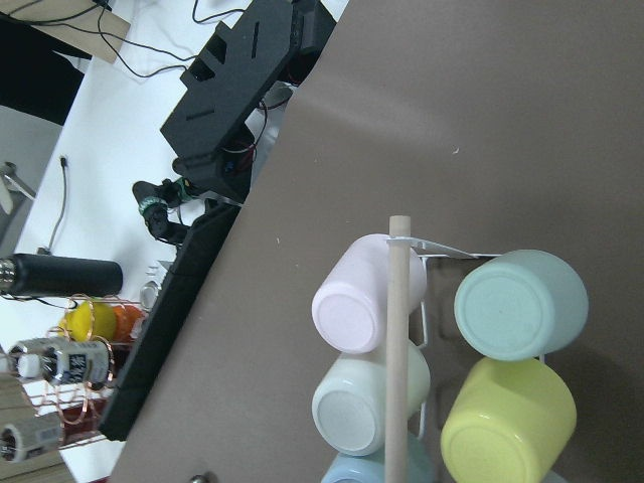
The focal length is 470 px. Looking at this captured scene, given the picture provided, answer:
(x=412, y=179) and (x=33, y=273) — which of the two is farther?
(x=33, y=273)

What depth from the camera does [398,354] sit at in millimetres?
286

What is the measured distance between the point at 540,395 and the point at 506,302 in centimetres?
7.0

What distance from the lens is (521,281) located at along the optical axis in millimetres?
264

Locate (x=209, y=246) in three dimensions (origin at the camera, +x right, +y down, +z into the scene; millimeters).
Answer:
(-148, 2, 614)

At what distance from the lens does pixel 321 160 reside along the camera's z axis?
54.7 cm

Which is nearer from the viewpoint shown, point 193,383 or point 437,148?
point 437,148

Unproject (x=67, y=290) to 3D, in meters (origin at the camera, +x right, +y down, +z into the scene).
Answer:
(-0.444, 0.080, 0.815)

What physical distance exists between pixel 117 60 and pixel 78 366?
64.6 centimetres

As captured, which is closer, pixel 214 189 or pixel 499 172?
pixel 499 172

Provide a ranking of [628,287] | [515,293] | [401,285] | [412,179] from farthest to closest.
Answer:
[412,179] > [628,287] > [401,285] > [515,293]

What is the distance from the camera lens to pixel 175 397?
2.100 ft

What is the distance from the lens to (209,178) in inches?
23.96

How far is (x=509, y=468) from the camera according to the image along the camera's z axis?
0.260 metres

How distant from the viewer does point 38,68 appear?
4.096 ft

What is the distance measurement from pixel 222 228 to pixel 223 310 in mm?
106

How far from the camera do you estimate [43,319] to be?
3.379ft

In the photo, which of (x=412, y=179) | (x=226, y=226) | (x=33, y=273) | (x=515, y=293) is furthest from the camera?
(x=33, y=273)

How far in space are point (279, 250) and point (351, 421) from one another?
0.949 ft

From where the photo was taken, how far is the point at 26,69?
1228 millimetres

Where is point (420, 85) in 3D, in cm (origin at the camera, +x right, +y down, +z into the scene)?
(10.2, -16.7, 49.0)

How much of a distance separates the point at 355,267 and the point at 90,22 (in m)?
0.870

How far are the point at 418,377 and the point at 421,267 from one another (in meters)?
0.087
